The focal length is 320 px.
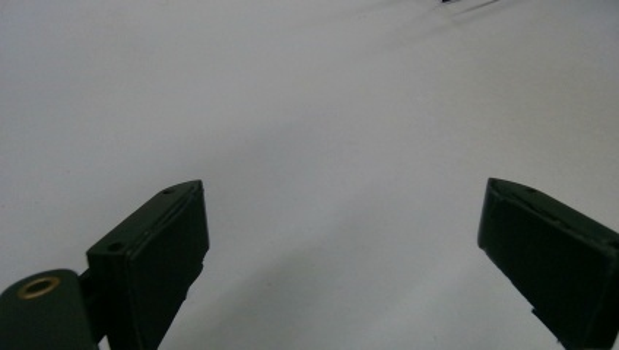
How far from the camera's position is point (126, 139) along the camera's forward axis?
182 mm

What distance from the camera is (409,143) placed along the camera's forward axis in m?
0.200

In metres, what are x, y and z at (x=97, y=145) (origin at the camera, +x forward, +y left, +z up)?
(0.177, 0.120, 0.017)

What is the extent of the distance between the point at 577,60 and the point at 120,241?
37.3cm

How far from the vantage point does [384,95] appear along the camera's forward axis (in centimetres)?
22.7

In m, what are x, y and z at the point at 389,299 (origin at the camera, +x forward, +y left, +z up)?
(0.140, -0.035, -0.055)

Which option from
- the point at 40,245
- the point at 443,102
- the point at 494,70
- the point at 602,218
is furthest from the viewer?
the point at 494,70

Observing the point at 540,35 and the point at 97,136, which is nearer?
the point at 97,136

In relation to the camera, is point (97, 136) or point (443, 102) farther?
point (443, 102)

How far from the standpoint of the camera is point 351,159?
0.188 meters

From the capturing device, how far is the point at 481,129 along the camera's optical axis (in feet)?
0.702

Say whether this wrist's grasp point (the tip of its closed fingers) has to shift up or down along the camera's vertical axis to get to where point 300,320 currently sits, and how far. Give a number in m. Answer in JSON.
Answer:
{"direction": "down", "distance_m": 0.053}

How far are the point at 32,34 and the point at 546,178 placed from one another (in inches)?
14.54

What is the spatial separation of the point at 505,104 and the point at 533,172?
0.215ft

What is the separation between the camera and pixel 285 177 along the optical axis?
176mm

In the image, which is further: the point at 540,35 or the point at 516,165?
the point at 540,35

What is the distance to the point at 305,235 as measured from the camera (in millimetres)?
155

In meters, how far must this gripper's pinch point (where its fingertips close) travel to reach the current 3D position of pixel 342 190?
0.061

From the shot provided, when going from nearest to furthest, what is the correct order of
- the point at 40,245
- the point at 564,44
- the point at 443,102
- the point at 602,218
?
the point at 40,245
the point at 602,218
the point at 443,102
the point at 564,44

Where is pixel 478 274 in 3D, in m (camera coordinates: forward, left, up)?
(0.150, -0.080, -0.048)

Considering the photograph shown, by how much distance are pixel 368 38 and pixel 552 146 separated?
6.39 inches

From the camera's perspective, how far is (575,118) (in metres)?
0.230

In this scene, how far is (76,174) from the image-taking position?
0.539 feet

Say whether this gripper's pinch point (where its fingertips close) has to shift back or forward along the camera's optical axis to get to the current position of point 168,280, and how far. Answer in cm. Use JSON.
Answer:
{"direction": "back", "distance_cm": 4.0}

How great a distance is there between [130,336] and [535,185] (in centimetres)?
21.2

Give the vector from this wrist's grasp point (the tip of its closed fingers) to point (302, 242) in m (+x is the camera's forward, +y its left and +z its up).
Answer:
(0.039, 0.013, -0.025)

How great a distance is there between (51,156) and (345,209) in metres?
0.160
